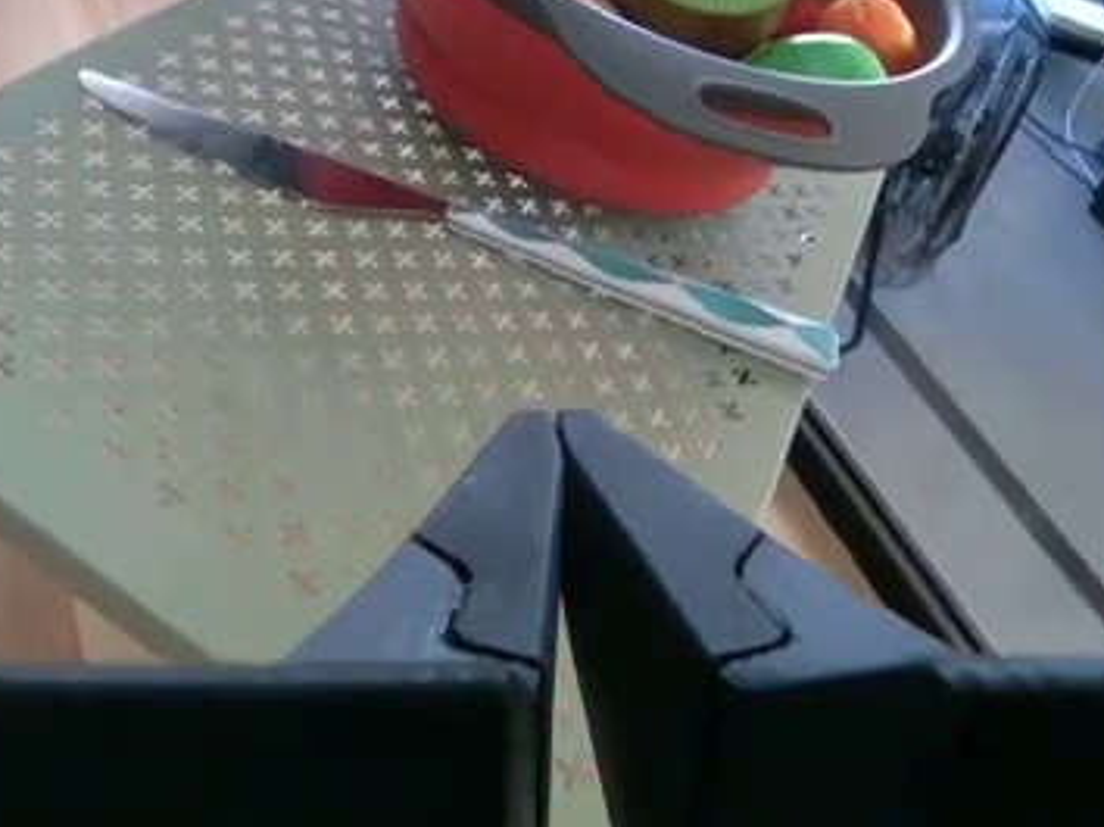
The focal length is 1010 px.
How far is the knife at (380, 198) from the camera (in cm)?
28.6
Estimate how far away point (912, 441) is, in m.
1.828
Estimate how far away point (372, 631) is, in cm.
6.1
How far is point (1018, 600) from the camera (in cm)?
164.7
